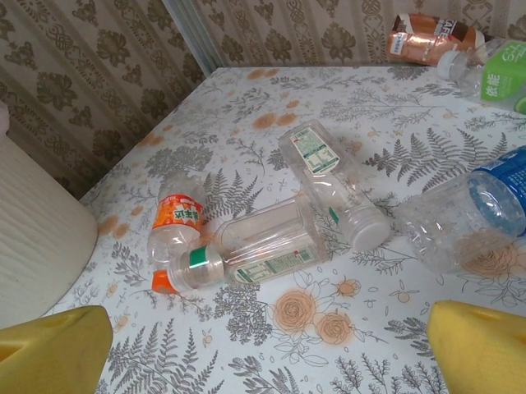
A curtain drawn across the picture starting from the right side would cover which first, the blue-label bottle located at [472, 209] or the orange-label bottle located at [177, 226]? The blue-label bottle
Pushing the blue-label bottle located at [472, 209] in a straight line until it touches the orange-label bottle located at [177, 226]: which way does the blue-label bottle located at [472, 209] travel in the camera's view, right or left? Left
